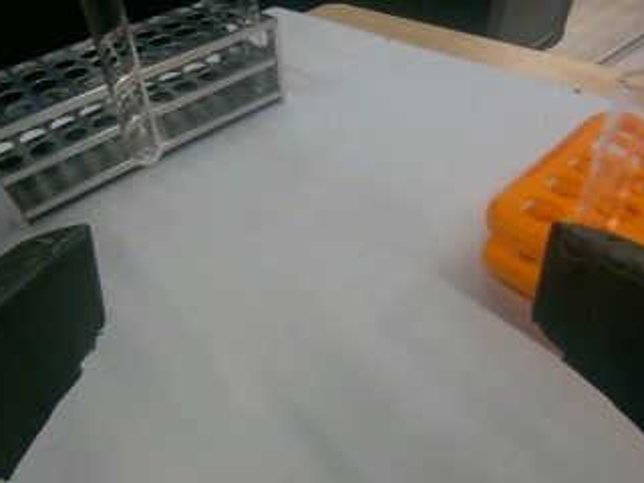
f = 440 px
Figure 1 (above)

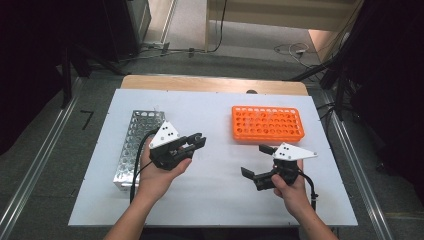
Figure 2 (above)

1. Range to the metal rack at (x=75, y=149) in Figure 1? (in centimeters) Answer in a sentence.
I'd estimate 29.2 cm.
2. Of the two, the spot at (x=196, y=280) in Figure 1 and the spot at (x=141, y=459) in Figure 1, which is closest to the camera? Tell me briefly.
Should be the spot at (x=141, y=459) in Figure 1.
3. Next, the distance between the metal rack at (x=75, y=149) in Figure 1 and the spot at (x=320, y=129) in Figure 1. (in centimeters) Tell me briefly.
Roughly 18.7 cm.
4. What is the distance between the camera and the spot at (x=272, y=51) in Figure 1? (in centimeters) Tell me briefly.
36.8 cm.
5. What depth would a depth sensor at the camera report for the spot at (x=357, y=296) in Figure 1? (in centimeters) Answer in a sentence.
The spot at (x=357, y=296) in Figure 1 sits about 24.1 cm away.
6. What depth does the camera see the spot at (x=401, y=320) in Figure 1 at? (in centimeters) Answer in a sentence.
That's 22.9 cm.
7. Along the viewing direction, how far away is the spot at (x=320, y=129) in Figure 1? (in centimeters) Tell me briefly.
About 36.3 cm from the camera.
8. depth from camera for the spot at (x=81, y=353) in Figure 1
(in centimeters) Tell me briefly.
Estimated at 7.5 cm.
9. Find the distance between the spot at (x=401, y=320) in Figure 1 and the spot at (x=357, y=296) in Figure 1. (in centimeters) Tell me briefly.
Roughly 2.7 cm in a straight line.
